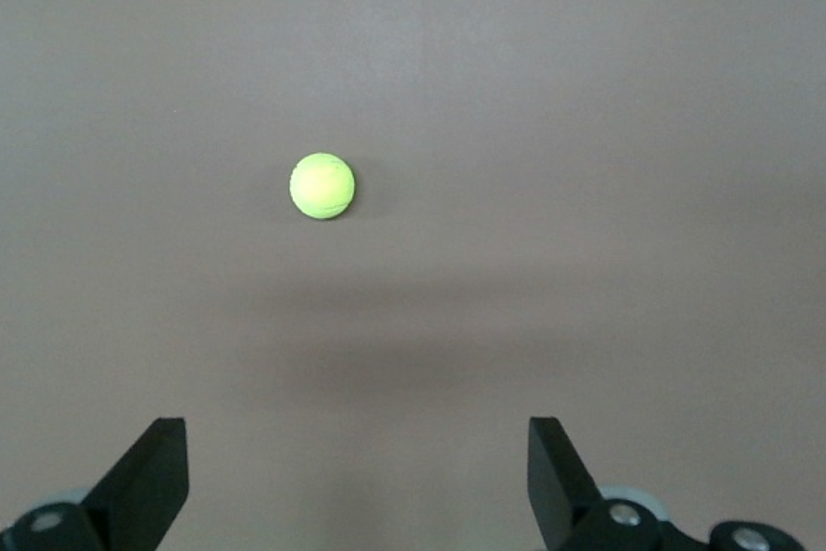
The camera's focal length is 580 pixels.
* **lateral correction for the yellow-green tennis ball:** left
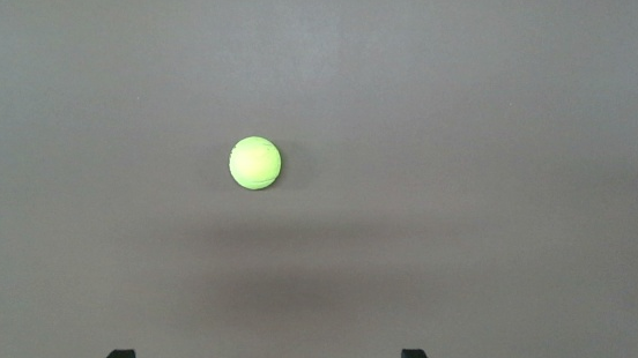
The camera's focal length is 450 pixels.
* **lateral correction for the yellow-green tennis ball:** left
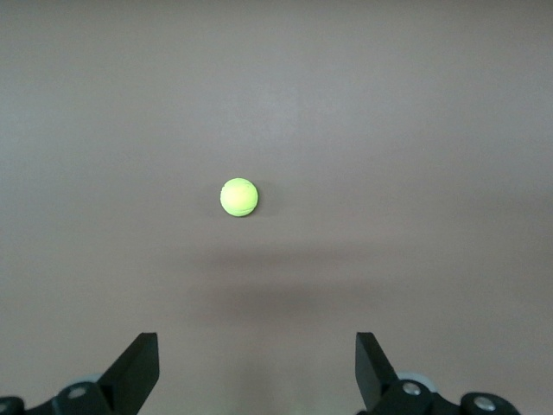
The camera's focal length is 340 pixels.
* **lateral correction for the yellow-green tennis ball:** left
